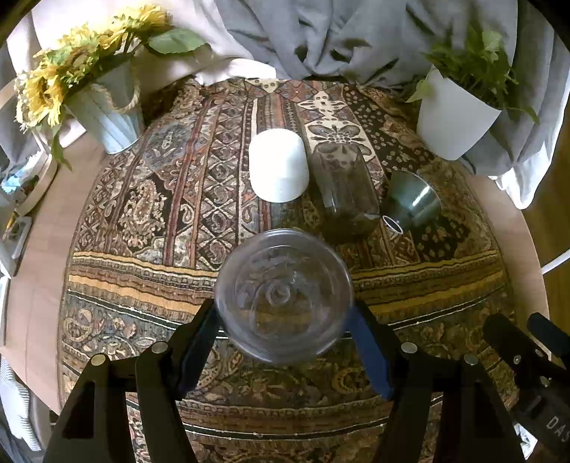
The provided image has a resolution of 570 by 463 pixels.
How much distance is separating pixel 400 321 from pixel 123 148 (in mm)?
511

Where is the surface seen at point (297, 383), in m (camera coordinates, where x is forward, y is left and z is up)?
(0.175, -0.012, -0.138)

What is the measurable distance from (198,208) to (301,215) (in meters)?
0.126

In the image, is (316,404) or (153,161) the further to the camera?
(153,161)

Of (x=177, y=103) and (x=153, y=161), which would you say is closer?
(x=153, y=161)

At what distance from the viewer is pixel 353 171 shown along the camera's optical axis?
21.9 cm

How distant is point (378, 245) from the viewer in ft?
0.812

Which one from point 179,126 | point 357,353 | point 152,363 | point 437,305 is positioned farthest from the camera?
point 179,126

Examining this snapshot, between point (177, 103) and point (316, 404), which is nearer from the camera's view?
point (316, 404)

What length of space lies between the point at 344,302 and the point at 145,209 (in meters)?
0.280

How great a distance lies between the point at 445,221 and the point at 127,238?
0.432 meters

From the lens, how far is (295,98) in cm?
40.2

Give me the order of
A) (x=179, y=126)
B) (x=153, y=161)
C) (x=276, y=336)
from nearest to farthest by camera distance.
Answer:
1. (x=276, y=336)
2. (x=153, y=161)
3. (x=179, y=126)

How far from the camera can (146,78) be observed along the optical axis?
1.052 ft

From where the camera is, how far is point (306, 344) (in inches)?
3.41

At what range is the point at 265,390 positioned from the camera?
172mm

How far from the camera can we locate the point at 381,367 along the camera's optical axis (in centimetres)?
6.4

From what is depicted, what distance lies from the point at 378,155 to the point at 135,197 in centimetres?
36.9

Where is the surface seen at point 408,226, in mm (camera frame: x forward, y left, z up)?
(233, -140, 7)

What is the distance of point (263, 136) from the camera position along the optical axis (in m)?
0.241

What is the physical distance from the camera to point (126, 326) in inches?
7.54

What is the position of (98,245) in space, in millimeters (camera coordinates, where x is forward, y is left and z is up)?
(239, 258, -15)

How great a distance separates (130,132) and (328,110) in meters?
0.372
